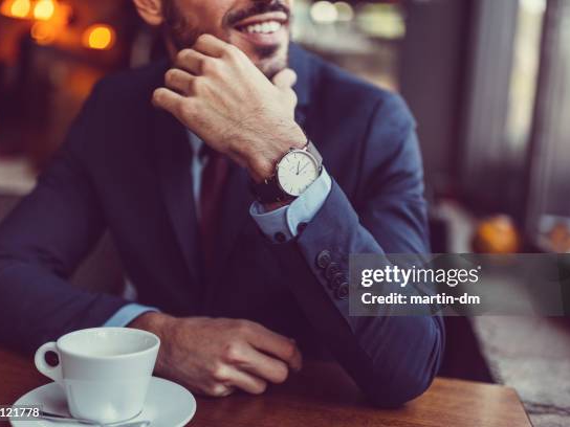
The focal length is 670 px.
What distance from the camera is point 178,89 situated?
3.17 feet

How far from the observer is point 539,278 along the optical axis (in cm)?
151

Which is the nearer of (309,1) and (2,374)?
(2,374)

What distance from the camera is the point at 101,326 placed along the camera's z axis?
97 cm

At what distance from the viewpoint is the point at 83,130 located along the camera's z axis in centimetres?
137

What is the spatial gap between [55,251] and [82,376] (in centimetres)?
64

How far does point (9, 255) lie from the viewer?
1164mm

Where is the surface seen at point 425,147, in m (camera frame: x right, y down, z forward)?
(1.29, -0.61, 6.07)

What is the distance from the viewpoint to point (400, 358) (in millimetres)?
874

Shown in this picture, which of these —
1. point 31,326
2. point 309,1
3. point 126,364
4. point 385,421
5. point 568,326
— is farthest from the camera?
point 309,1

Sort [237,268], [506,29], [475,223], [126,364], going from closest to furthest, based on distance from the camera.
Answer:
[126,364] → [237,268] → [475,223] → [506,29]

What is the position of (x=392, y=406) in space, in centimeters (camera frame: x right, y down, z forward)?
(13, 24, 82)

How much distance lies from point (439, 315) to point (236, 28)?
1.93 ft

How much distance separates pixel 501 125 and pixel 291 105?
14.6ft

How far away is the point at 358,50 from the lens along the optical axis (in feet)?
19.7

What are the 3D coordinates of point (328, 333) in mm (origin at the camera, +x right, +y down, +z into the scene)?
(57, 158, 874)

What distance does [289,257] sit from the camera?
0.85 metres

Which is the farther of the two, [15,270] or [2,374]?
[15,270]

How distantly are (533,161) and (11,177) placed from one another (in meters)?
4.96

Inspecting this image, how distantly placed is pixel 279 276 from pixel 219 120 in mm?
336

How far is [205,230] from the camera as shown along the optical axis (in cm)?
122

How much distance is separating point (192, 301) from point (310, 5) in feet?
17.6

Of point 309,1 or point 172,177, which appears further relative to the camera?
point 309,1
